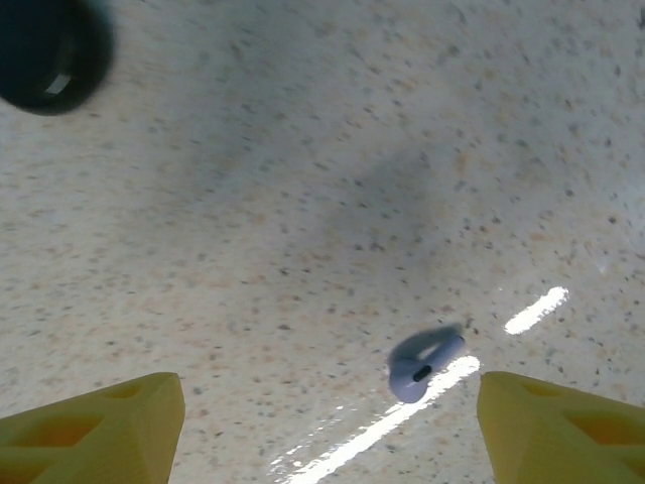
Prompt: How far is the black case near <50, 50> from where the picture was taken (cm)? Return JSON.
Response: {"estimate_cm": 13.5}

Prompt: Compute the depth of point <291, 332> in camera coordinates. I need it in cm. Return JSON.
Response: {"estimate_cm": 15.8}

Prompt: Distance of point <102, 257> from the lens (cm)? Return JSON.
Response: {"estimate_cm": 16.6}

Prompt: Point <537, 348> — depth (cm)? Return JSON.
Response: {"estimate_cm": 14.4}

